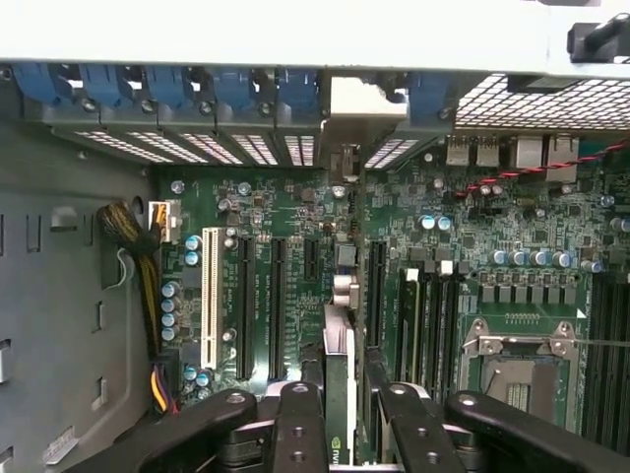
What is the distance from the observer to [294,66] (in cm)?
9.3

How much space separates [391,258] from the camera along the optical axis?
0.245 meters

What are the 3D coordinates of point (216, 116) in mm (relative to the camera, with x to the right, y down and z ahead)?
(-34, -43, 134)

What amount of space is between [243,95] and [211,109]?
0.052 ft

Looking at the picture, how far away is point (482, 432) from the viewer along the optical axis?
9.2 centimetres

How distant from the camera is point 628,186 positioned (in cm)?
24.4

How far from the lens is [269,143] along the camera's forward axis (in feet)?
0.540

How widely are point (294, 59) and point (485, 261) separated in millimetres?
199

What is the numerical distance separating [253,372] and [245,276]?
0.062m

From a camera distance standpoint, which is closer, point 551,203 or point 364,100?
point 364,100

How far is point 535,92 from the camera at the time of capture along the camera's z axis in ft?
0.378

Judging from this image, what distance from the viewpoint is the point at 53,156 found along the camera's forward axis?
0.152m

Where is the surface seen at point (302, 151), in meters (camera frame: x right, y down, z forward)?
(-0.005, -0.042, 0.183)

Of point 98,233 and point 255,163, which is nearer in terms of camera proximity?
point 98,233

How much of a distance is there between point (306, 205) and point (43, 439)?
0.170m

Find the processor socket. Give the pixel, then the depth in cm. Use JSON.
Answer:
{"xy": [520, 367], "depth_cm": 24.7}

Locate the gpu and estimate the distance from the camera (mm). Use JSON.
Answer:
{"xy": [338, 379], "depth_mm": 131}

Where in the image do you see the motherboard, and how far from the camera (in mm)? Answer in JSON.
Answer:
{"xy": [295, 212], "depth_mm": 243}

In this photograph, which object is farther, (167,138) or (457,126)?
(457,126)

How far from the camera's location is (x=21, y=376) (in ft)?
0.456
